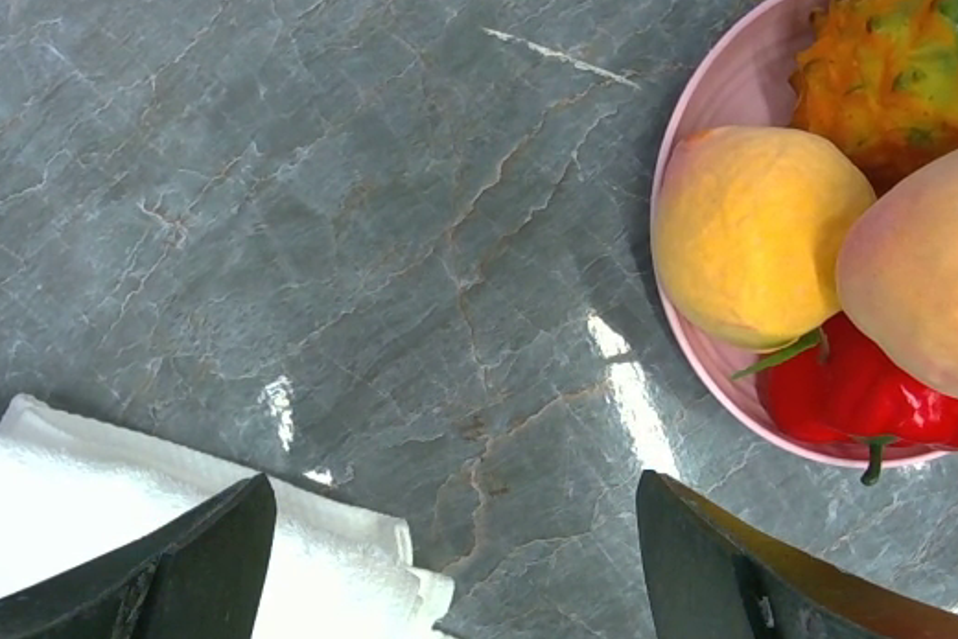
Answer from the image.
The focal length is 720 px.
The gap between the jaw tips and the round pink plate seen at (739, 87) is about 229 millimeters.
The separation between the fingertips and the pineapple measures 205 millimeters.
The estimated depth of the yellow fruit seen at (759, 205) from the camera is 229 millimeters.
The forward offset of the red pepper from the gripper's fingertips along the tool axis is 89 millimeters.
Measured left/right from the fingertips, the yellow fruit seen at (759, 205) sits 97 millimeters right.
